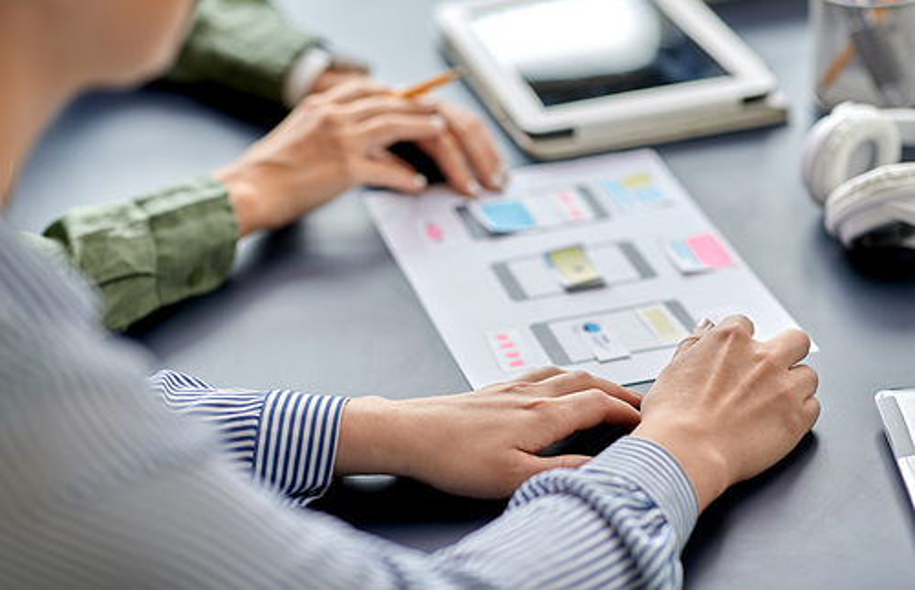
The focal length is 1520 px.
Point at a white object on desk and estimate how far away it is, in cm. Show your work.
Pixel: (559, 316)
Edge pixels: (394, 257), (771, 294)
Apparent size = √((771 − 394)² + (294 − 257)²) = 379 px
Physical size ≈ 24.9 cm
Distance = focal length × physical size ÷ apparent size = 1520 × 24.9 ÷ 379 = 99.9 cm
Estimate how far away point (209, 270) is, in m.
1.024
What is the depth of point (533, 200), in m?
1.094
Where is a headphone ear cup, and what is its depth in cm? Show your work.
Pixel: (844, 145)
Edge pixels: (804, 176), (890, 120)
Apparent size = √((890 − 804)² + (176 − 120)²) = 103 px
Physical size ≈ 7.0 cm
Distance = focal length × physical size ÷ apparent size = 1520 × 7.0 ÷ 103 = 103.3 cm
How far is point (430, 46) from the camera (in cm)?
131.9
